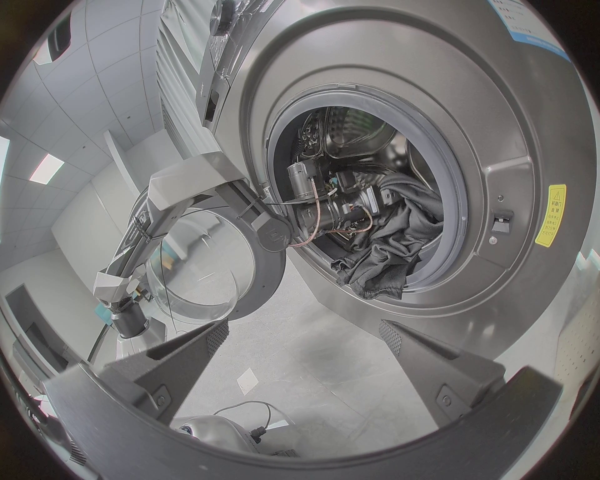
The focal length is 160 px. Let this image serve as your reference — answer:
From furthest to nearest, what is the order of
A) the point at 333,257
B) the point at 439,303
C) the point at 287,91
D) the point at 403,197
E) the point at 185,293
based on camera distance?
the point at 185,293
the point at 333,257
the point at 403,197
the point at 439,303
the point at 287,91

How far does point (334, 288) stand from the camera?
424 mm

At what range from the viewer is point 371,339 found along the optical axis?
45.8 cm

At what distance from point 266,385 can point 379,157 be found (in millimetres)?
835

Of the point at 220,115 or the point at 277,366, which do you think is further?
the point at 277,366

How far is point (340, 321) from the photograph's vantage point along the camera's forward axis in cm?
56.8

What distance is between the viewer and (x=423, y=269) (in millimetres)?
180

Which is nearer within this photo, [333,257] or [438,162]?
[438,162]

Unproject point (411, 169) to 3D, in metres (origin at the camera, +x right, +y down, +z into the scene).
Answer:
(0.279, -0.176, 0.339)

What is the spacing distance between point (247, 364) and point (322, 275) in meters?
0.540

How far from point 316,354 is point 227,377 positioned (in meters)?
0.421

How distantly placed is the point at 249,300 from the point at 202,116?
51.0 centimetres

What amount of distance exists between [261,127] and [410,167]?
1.163ft

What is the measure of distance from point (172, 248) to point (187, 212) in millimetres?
112

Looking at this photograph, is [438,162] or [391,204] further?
[391,204]

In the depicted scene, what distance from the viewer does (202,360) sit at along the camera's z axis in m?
0.064

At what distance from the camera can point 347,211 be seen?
256mm

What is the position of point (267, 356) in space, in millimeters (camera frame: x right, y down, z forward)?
(-136, 477, 568)

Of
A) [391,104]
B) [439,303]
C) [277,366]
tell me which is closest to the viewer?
[391,104]

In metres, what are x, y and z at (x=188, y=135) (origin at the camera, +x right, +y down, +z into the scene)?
(-1.453, -1.355, 1.623)

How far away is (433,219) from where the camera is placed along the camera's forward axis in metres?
0.215

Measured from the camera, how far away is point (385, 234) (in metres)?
0.264

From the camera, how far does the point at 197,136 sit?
1.477 meters
